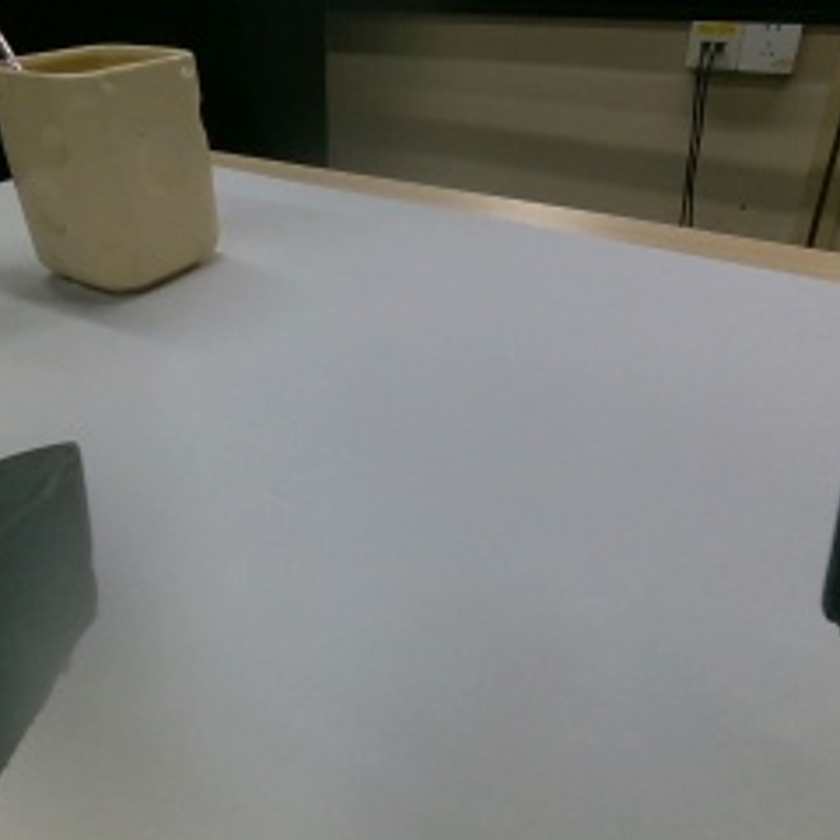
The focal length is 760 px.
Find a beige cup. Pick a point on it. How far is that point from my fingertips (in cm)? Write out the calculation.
Where the fingertips would meet: at (447, 463), depth ~ 11.2 cm
Beige cup: at (96, 103), depth ~ 34.2 cm
Ahead = object depth - fingertip depth = 34.2 - 11.2 = 23.0 cm
Right of the fingertips ~ -14.0 cm
Down from the fingertips ~ -14.9 cm
Distance = sqrt(ahead**2 + right**2 + down**2) = sqrt(23.0**2 + (-14.0)**2 + (-14.9)**2) = 30.8 cm
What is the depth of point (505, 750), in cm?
17.2
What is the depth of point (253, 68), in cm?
120.9
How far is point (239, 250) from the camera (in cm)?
44.5
